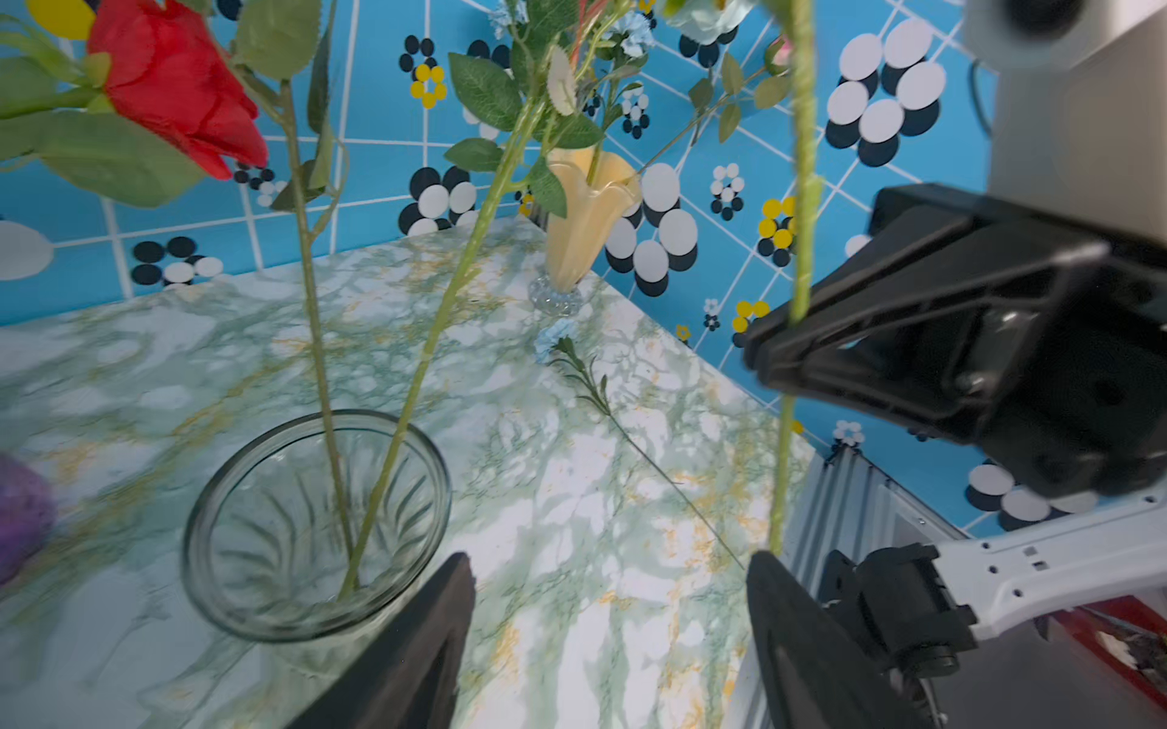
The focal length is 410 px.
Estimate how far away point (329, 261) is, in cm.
58.4
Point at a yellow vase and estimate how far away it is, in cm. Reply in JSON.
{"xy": [577, 234], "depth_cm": 56.8}
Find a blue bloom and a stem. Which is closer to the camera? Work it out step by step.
Blue bloom: pixel (561, 330), depth ≈ 57.7 cm
Stem: pixel (516, 145), depth ≈ 20.2 cm
Comparison: 20.2 < 57.7
Answer: stem
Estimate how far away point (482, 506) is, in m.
0.423
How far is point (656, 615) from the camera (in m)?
0.408
